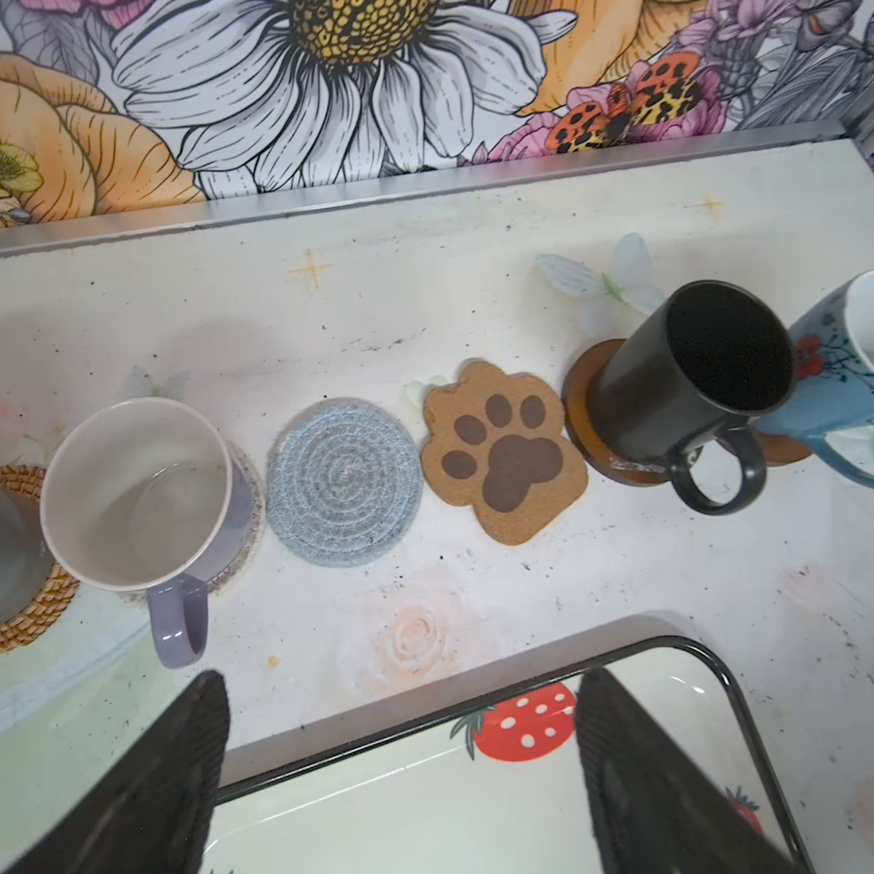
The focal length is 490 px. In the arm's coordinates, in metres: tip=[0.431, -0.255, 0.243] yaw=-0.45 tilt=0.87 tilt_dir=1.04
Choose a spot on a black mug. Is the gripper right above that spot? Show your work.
Black mug: at (663, 392)
Spot straight below the gripper: (366, 662)
Error right in the picture ≈ 0.166 m
Error up in the picture ≈ 0.135 m
Picture right, in the arm's axes = (cos(yaw), sin(yaw)) = (cos(-0.45), sin(-0.45)) = (0.900, -0.435)
Picture up, in the arm's axes = (-sin(yaw), cos(yaw)) = (0.435, 0.900)
Move = error right × picture right + error up × picture up = 0.166 × (0.900, -0.435) + 0.135 × (0.435, 0.900) = (0.208, 0.049) m
New position = tip + move = (0.431, -0.255) + (0.208, 0.049) = (0.639, -0.206) m
Length of the move = √(0.208² + 0.049²) = 0.214 m
Lined up (within 0.02 m)? 0.214 ≥ 0.02, so no
